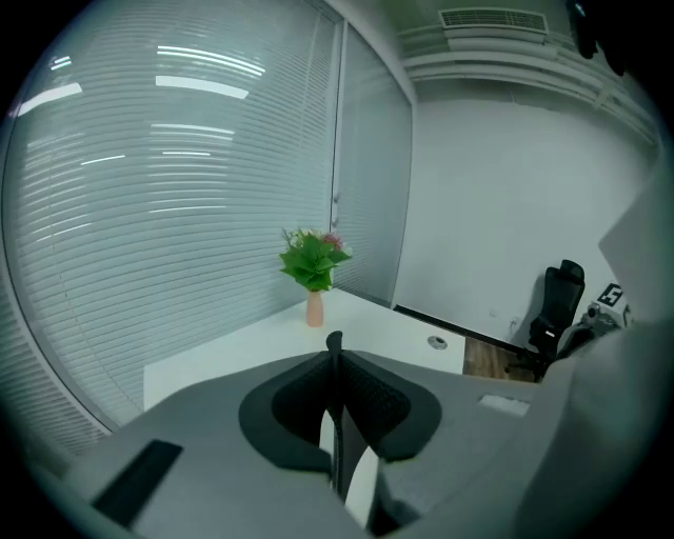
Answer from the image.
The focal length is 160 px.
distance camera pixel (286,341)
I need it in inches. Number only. 17.1
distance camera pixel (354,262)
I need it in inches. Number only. 37.0
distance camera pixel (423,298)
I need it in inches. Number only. 68.9
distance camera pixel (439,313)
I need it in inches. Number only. 65.9
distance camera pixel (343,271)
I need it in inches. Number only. 34.5
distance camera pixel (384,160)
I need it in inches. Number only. 37.5
